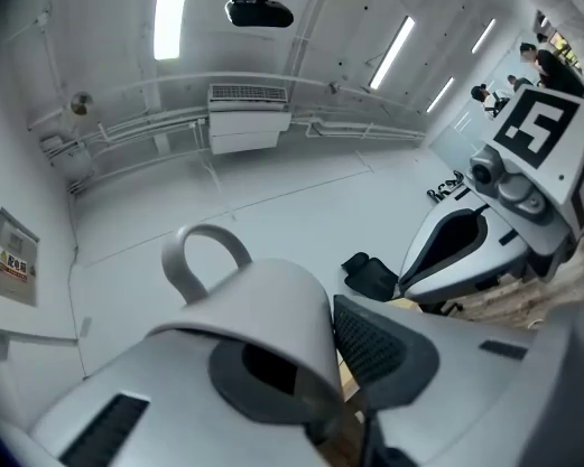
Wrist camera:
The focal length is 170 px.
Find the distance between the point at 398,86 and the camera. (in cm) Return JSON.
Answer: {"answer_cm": 263.4}
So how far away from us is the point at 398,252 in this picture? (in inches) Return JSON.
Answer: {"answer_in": 79.5}
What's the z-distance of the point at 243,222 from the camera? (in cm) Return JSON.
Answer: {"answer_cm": 171.8}
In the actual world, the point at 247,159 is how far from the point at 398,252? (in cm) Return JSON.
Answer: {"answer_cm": 240.6}
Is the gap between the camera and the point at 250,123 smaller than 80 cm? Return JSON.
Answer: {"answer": false}
